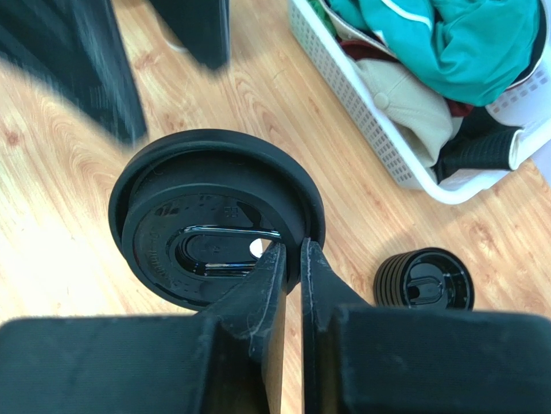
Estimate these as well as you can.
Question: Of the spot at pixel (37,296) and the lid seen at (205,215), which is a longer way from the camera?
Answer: spot at pixel (37,296)

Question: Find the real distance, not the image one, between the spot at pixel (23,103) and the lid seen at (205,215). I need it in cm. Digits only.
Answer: 39.8

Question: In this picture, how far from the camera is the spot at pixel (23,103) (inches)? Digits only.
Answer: 16.5

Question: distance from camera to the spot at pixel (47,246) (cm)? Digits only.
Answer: 39.5

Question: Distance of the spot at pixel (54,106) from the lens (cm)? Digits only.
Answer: 42.6

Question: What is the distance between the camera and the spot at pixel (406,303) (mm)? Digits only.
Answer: 375

